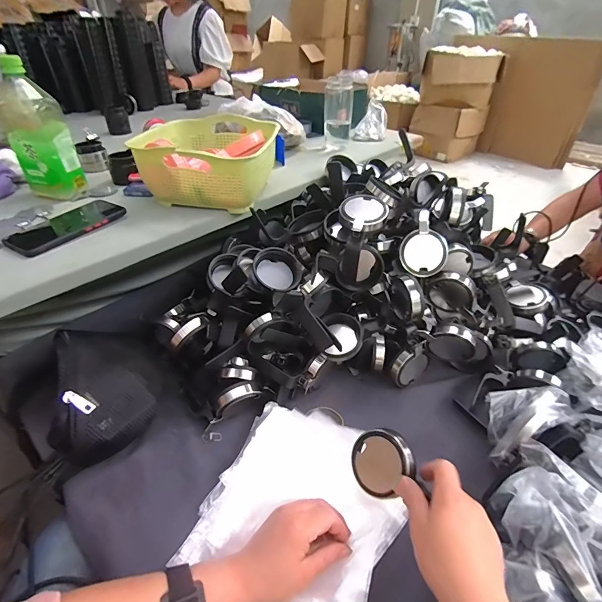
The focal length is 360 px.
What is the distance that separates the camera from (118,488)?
0.436 m

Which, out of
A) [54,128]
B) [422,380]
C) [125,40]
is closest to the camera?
[422,380]

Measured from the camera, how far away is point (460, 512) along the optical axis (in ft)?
1.016

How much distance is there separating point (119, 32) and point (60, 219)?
95.2 centimetres

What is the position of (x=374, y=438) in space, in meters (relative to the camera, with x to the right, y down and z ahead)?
(0.083, 0.157, 0.406)

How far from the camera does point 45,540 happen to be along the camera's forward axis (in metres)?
0.417

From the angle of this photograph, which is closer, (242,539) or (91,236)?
(242,539)

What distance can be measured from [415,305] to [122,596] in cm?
43.4

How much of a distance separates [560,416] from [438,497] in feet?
0.789

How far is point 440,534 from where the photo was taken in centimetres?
30.0

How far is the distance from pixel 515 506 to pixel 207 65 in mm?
2180

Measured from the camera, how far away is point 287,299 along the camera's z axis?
0.479m

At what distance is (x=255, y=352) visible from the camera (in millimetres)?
519

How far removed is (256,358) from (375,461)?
0.710ft

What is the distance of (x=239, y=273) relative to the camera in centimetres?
43.2

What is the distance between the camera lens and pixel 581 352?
49.8cm

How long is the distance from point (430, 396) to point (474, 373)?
8.8 cm

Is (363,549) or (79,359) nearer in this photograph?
(363,549)

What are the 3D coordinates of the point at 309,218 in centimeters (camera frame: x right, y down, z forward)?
(1.4, -13.7, 59.1)

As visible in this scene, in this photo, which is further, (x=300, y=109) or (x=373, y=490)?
(x=300, y=109)

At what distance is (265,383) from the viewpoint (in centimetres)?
52.5

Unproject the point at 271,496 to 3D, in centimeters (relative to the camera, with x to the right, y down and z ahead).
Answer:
(-3.4, 22.7, 41.6)

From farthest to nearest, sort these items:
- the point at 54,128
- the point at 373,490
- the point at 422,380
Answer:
the point at 54,128
the point at 422,380
the point at 373,490
